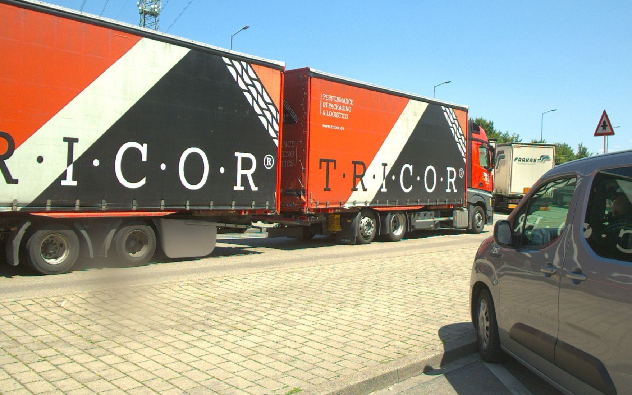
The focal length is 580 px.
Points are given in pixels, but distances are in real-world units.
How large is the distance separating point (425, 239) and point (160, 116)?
894 cm

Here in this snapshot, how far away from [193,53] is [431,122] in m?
8.71

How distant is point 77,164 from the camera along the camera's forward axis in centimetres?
927

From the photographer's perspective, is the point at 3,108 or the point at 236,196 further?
the point at 236,196

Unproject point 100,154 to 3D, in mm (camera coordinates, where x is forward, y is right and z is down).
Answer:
(9545, -3523, -679)

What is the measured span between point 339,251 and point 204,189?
140 inches

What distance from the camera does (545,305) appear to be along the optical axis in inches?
159

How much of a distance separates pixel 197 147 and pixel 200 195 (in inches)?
34.8

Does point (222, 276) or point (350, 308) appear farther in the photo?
point (222, 276)

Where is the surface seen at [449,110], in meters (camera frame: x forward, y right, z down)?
(18.00, 4.15, -2.58)

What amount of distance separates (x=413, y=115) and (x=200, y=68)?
7.35 metres

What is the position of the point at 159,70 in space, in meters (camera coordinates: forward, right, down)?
(10.30, -2.78, -2.15)

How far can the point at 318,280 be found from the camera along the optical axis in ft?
27.7

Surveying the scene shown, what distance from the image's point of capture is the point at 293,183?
13022 mm

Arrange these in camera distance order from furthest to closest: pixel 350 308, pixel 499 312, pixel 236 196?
pixel 236 196, pixel 350 308, pixel 499 312

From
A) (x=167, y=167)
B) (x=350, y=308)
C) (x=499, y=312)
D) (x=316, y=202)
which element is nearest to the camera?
(x=499, y=312)

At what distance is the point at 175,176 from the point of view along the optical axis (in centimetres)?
1065

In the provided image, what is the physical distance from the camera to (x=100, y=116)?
9.55m

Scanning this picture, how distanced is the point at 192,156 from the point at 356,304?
5251 millimetres

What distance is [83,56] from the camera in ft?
30.5

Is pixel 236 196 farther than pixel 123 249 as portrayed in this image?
Yes

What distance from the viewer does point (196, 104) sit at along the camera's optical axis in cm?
1095

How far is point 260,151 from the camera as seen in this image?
12.1m
